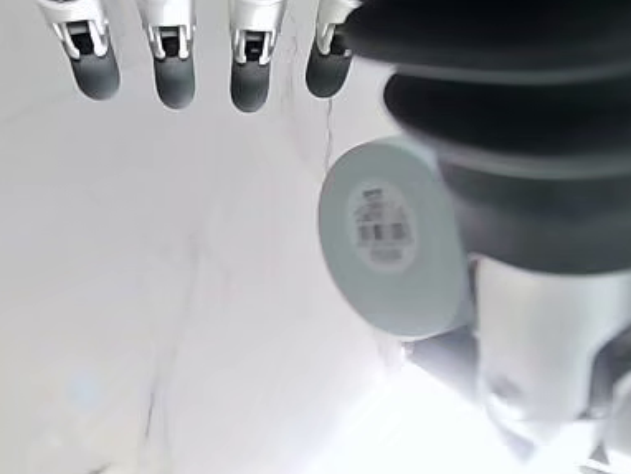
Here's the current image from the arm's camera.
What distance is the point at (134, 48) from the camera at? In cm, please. About 108.4 cm.
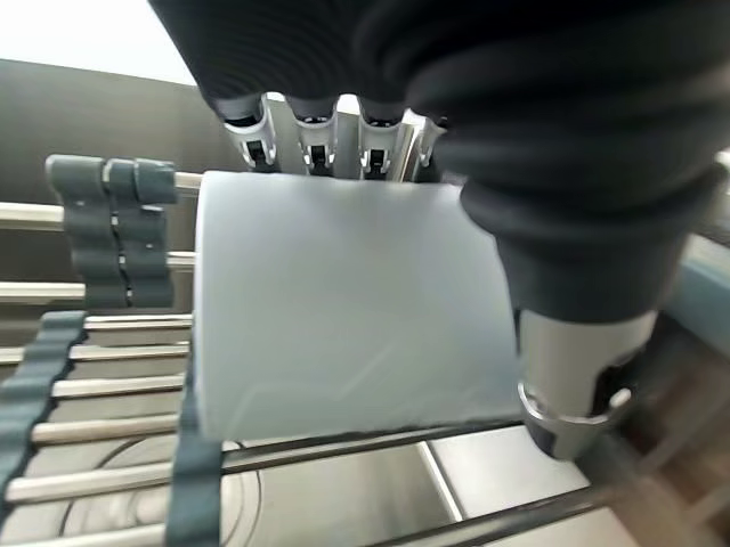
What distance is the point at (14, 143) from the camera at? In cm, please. About 24.8 cm.
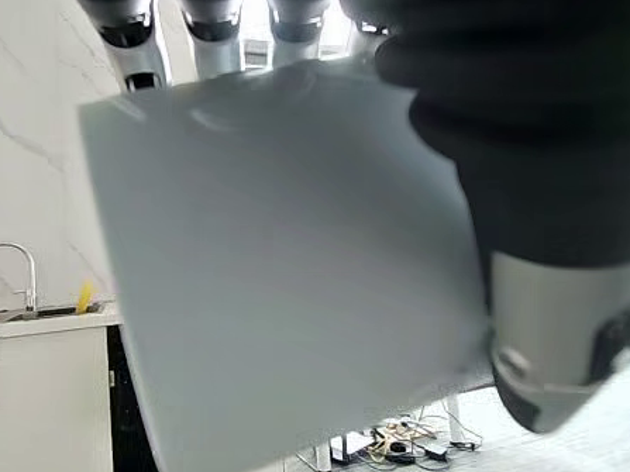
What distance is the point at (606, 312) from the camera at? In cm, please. About 7.0 cm.
